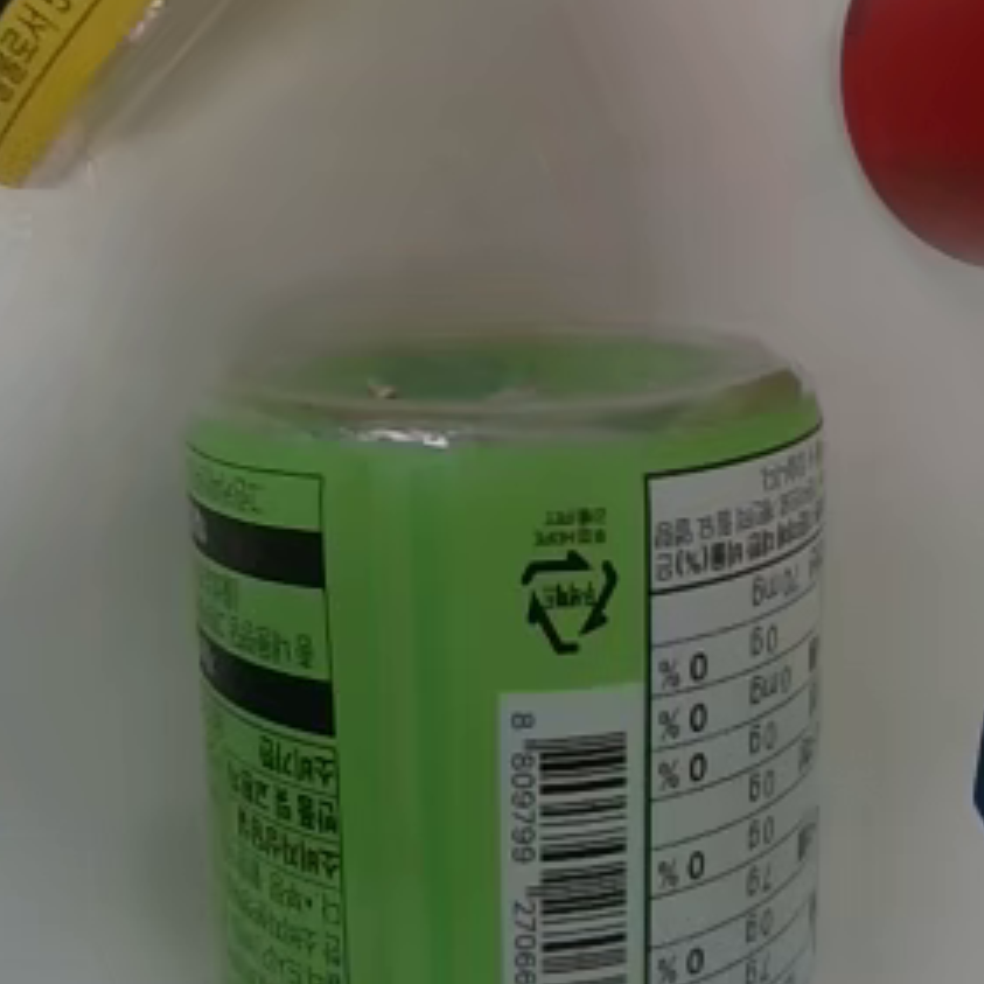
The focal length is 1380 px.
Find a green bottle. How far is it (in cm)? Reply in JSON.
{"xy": [520, 884], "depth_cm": 11.5}
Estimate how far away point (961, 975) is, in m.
0.20
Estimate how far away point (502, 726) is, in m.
0.11
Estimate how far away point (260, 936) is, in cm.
12.8
